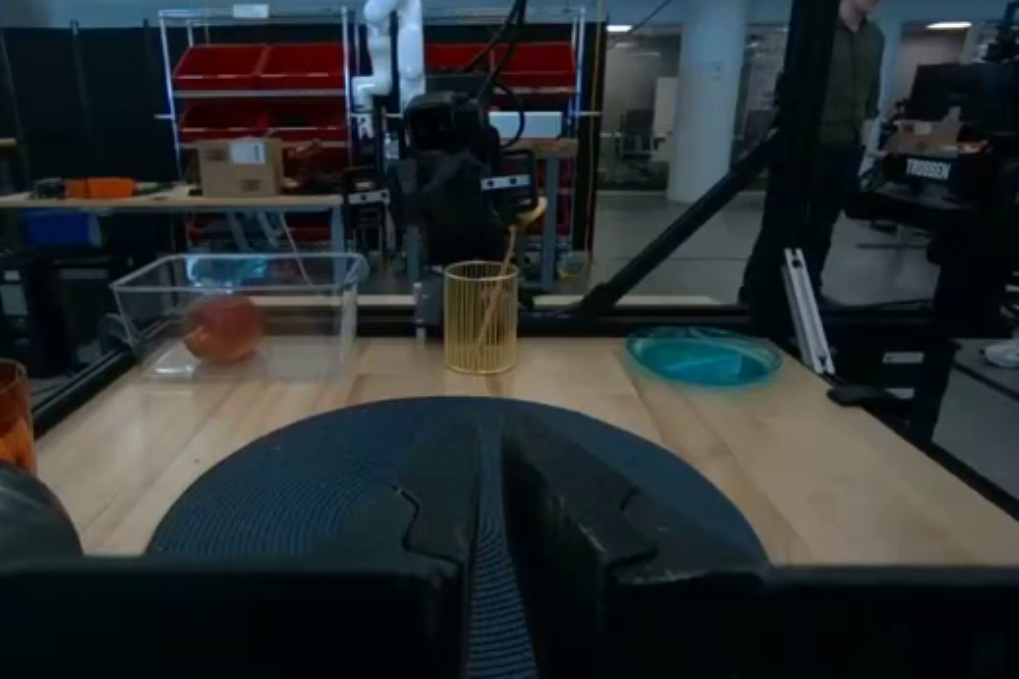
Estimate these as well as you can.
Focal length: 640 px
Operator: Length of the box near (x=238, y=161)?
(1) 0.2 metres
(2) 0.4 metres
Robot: (2)
